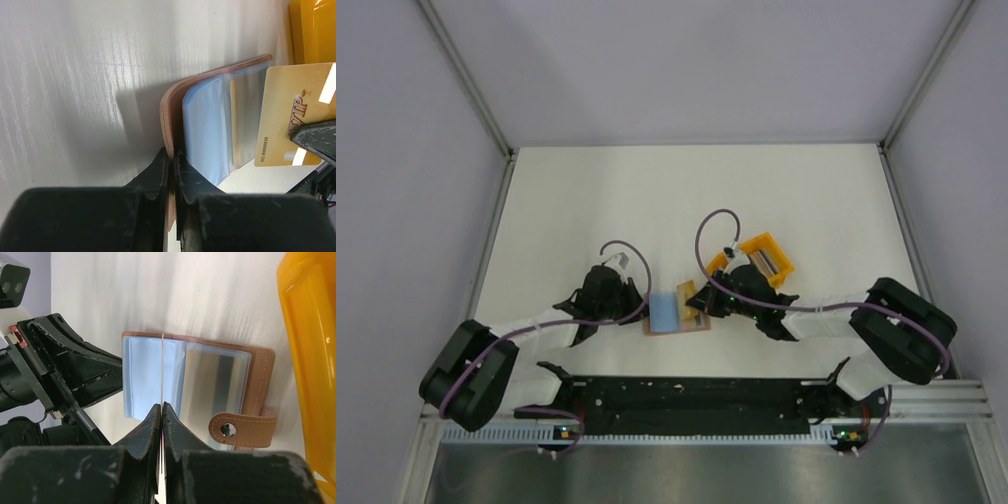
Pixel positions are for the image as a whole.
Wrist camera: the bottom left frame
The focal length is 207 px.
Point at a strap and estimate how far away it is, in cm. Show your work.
Location: (247, 427)
Edges: (208, 427), (273, 433)
Apparent size = sqrt((273 - 208)^2 + (433 - 427)^2) = 65 px
True size: about 4.2 cm
Depth = focal length * true size / apparent size = 207 * 4.2 / 65 = 13.4 cm
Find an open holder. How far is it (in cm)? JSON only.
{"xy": [258, 372], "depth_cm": 14.2}
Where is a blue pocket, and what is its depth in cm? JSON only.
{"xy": [141, 378], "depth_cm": 21.7}
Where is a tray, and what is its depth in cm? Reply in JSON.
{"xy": [309, 331], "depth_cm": 9.0}
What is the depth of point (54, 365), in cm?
20.4
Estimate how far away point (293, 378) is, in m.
0.129
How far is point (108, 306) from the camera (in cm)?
30.2
